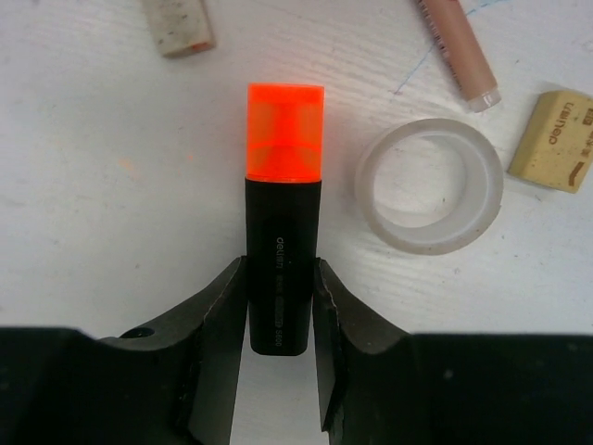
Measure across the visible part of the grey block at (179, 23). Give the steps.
Real span: about 2.1 cm
Opposite edges: (150, 32), (207, 15)
Span in pixels = sqrt((207 - 150)^2 + (32 - 15)^2) = 59 px
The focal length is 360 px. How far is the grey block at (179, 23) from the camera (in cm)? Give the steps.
Depth = focal length * real span / span in pixels = 360 * 2.1 / 59 = 12.8 cm
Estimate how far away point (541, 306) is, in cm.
15.6
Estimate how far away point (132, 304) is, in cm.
16.7
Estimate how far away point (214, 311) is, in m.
0.09
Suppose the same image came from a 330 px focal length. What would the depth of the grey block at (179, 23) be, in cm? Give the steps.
Depth = focal length * real span / span in pixels = 330 * 2.1 / 59 = 11.7 cm
